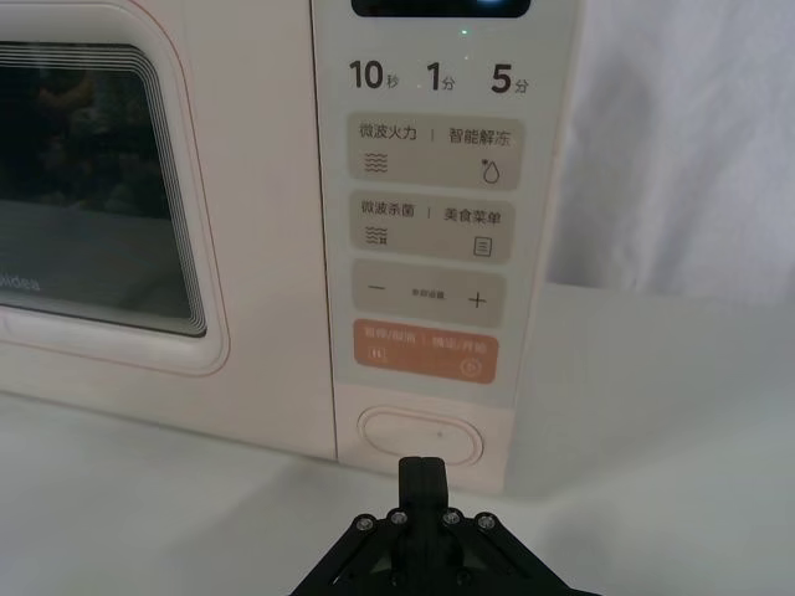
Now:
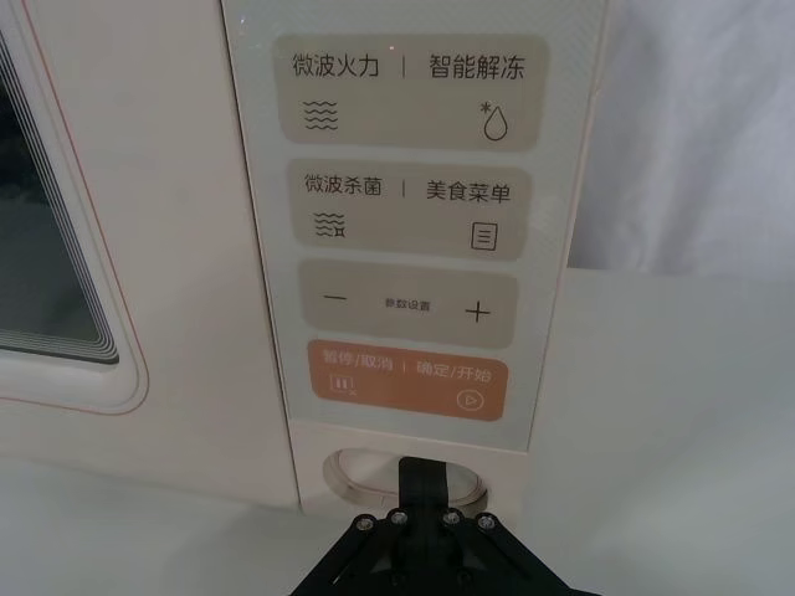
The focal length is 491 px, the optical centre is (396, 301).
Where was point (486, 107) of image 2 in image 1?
[485, 162]
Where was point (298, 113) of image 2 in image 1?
[360, 160]
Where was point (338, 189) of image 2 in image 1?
[384, 211]
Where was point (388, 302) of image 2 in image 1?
[414, 291]
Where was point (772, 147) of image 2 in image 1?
[750, 184]
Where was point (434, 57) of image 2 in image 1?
[452, 129]
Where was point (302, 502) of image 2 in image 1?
[338, 452]
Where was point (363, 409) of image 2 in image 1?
[391, 373]
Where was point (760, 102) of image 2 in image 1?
[739, 145]
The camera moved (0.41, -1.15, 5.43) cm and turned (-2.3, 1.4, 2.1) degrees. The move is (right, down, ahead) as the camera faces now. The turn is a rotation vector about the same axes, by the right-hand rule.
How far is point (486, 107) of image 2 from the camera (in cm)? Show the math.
Same point in image 1: (485, 162)
Lens distortion: small
Corrected for the turn = (485, 162) rotated by (2.3, -1.4, -2.1) degrees = (468, 138)
Shift in y = 138 - 107 = 31 px
Pixels from centre = 138 - 301 = -163 px
Depth = (focal length * move down - pixels from centre * move ahead) / shift = (491 * (-1.15) - (-163) * 5.43) / 31 = (-564.65 - (-885.09)) / 31 = 320.44 / 31 = 10.3 cm
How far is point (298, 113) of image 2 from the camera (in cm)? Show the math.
Same point in image 1: (360, 160)
Lens distortion: small
Corrected for the turn = (360, 160) rotated by (2.3, -1.4, -2.1) degrees = (342, 140)
Shift in x = 342 - 298 = 44 px
Pixels from centre = 342 - 396 = -54 px
Depth = (focal length * move right - pixels from centre * move ahead) / shift = (491 * 0.41 - (-54) * 5.43) / 44 = (201.31 - (-293.22)) / 44 = 494.53 / 44 = 11.2 cm
